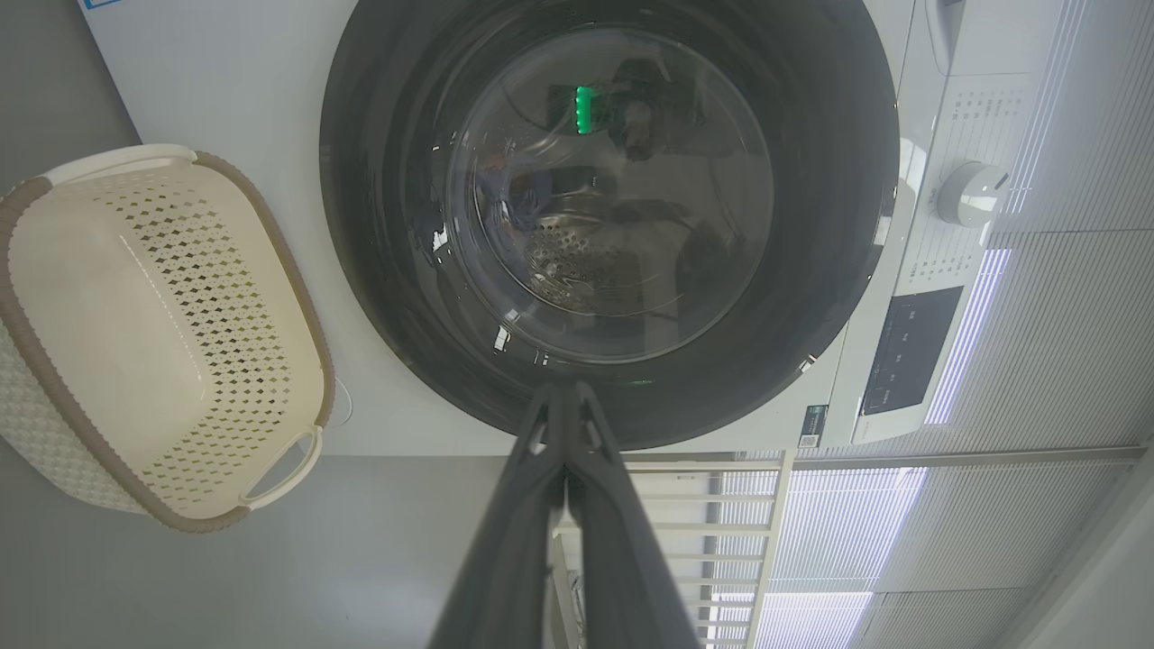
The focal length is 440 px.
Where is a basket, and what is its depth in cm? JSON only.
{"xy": [166, 366], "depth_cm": 42.4}
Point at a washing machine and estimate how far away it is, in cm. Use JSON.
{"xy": [635, 196], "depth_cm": 40.6}
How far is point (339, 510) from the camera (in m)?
0.671
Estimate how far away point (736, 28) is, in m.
0.305
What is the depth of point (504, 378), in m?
0.437
